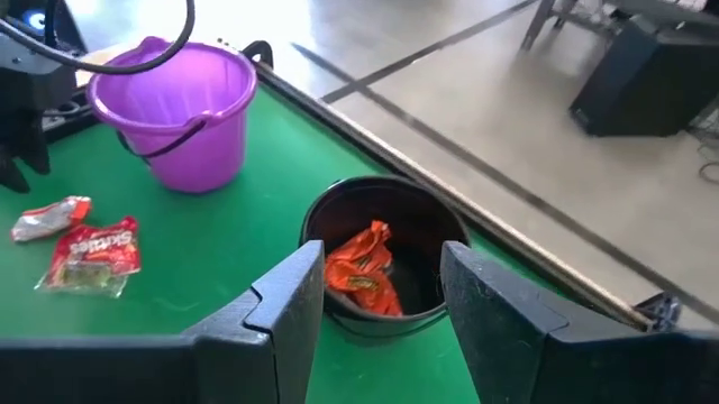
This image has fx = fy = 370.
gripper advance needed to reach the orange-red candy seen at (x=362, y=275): 22 cm
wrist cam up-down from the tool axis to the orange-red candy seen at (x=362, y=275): Down by 15 cm
